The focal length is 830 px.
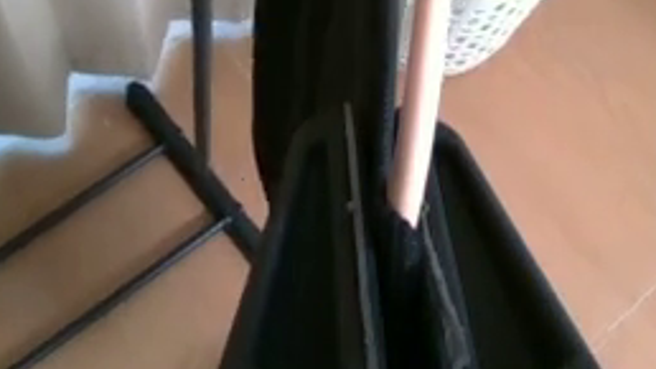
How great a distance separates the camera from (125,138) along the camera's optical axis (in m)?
1.360

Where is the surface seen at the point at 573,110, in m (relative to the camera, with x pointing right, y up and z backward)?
(0.440, 0.134, -1.496)

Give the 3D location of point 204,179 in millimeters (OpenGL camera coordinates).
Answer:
(-196, 9, -1322)

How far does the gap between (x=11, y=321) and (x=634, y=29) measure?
1.214 m

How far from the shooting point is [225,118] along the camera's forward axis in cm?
139.2

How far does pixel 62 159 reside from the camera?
1334 millimetres

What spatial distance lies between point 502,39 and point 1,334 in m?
0.913

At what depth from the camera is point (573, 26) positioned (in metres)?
1.562

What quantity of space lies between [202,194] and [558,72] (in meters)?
0.685

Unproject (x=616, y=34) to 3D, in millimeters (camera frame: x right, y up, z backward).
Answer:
(543, 284, -1568)

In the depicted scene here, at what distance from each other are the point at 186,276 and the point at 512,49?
2.352 ft

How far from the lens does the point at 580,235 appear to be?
1.408m

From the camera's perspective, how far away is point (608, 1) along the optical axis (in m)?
1.596

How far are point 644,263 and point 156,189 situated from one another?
2.691 ft

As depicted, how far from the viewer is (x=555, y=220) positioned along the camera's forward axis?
4.637ft

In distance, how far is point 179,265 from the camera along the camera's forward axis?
1296 mm

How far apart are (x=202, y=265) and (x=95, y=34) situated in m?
0.387

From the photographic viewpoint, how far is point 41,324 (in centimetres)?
123.7
